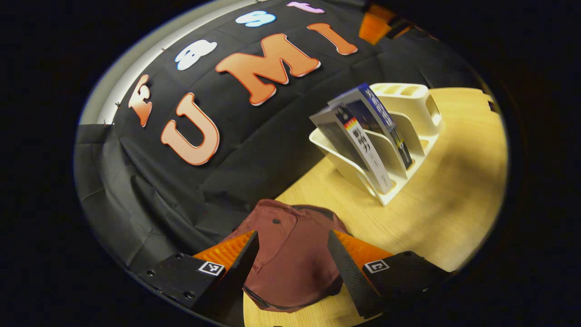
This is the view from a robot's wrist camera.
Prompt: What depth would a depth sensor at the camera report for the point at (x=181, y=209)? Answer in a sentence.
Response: Seen from the camera, the point at (x=181, y=209) lies at a depth of 55.9 centimeters.

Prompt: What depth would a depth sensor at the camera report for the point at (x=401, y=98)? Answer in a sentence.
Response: Seen from the camera, the point at (x=401, y=98) lies at a depth of 26.8 centimeters.

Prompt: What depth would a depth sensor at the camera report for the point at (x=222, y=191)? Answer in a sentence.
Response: Seen from the camera, the point at (x=222, y=191) lies at a depth of 66.9 centimeters.

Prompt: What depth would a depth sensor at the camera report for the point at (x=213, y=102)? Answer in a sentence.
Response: Seen from the camera, the point at (x=213, y=102) lies at a depth of 46.9 centimeters.

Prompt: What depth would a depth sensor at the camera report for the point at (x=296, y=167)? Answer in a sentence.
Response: Seen from the camera, the point at (x=296, y=167) lies at a depth of 68.6 centimeters.

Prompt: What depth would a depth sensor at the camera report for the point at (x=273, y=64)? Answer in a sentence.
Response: Seen from the camera, the point at (x=273, y=64) lies at a depth of 44.8 centimeters.

